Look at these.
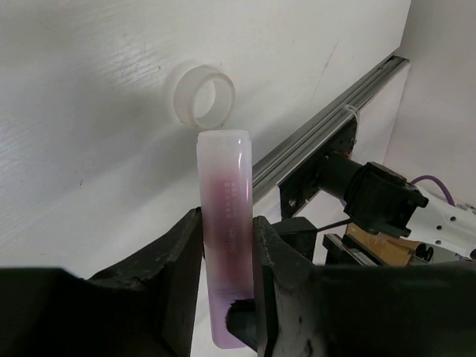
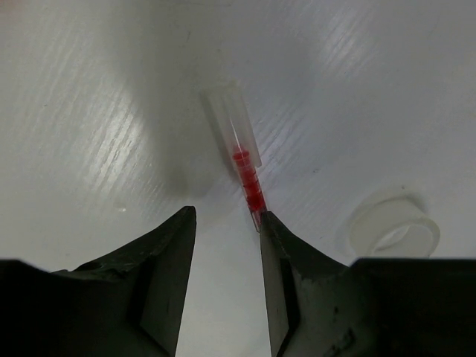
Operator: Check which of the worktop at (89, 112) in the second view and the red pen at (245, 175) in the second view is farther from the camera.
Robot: The red pen.
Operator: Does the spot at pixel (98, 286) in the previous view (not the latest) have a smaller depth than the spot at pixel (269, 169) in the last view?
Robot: Yes.
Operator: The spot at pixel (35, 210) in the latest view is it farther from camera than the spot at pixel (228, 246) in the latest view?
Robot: No.
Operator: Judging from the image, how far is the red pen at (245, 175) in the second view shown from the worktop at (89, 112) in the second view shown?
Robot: 0.079m.
